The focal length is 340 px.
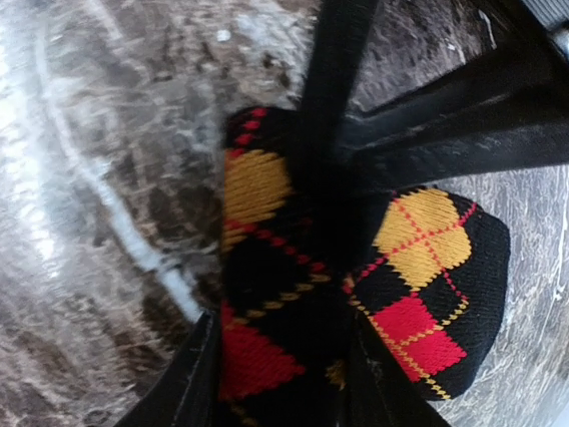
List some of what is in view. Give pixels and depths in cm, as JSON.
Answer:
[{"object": "socks", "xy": [424, 267], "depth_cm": 10.6}]

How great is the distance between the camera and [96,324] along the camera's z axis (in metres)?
0.077

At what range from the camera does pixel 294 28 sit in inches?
3.43

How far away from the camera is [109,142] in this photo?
0.072 metres

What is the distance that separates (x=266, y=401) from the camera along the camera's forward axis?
0.246ft

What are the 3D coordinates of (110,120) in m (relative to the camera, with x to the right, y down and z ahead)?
(-0.041, -0.022, 0.072)

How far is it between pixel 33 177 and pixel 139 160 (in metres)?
0.027

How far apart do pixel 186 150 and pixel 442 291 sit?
0.094m

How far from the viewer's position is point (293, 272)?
0.258 ft

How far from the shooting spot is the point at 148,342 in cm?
8.4

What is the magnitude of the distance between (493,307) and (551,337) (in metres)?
0.219

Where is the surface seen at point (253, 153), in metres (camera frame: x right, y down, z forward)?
(-0.007, -0.014, 0.079)

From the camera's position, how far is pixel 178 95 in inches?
3.06

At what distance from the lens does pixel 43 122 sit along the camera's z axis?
0.211ft

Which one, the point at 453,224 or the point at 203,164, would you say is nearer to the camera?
the point at 203,164

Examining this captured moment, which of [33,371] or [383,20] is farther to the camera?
[383,20]

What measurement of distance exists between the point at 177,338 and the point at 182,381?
0.125 feet

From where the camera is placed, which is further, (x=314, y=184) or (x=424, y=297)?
(x=424, y=297)
